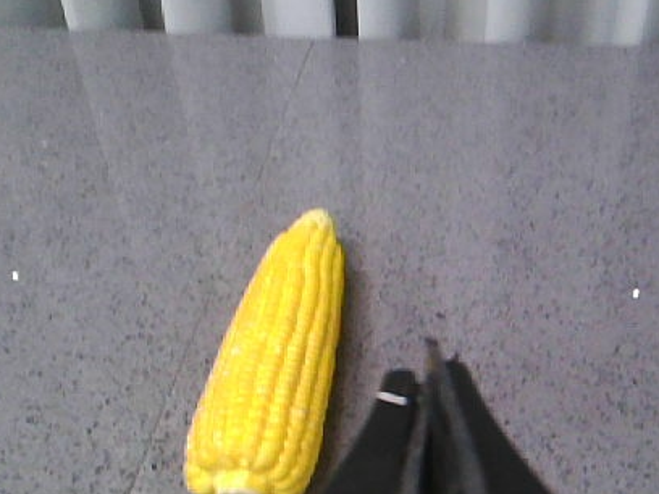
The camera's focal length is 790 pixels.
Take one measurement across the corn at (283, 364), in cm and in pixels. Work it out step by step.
Real size ≈ 4.9 cm
Edges: (221, 344), (330, 380)
Apparent size = sqrt((330 - 221)^2 + (380 - 344)^2) = 115 px
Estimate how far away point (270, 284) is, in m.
0.37
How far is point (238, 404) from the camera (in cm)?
30.5
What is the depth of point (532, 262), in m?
0.45
